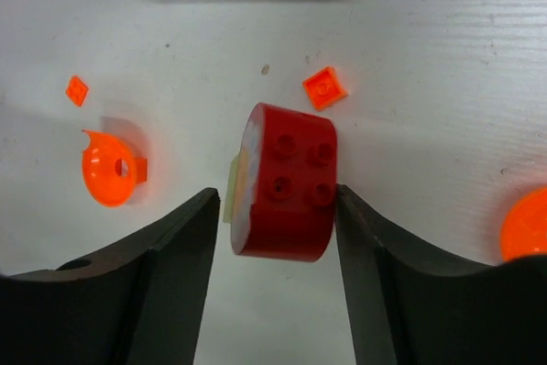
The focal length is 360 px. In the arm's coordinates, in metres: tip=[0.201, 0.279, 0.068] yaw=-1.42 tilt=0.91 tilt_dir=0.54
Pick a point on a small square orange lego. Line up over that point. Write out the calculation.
Small square orange lego: at (324, 90)
Spot straight below the gripper: (275, 194)
Gap right in the image ≈ 0.007 m
Gap up in the image ≈ 0.045 m
Image right, in the arm's axes = (cos(yaw), sin(yaw)) = (cos(-1.42), sin(-1.42)) = (0.150, -0.989)
Image up, in the arm's axes = (-sin(yaw), cos(yaw)) = (0.989, 0.150)
Move = gap right × image right + gap up × image up = 0.007 × (0.150, -0.989) + 0.045 × (0.989, 0.150) = (0.046, 0.000) m
New position = tip + move = (0.201, 0.279) + (0.046, 0.000) = (0.247, 0.279) m
Distance to move = √(0.046² + 0.000²) = 0.046 m
Lined up already (within 0.02 m)? 0.046 ≥ 0.02, so no
